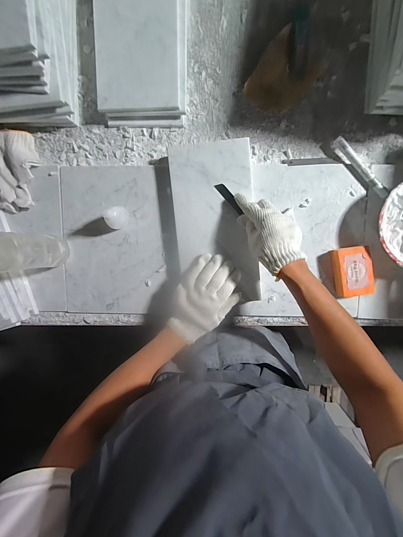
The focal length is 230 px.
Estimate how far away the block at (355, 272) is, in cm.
44.0
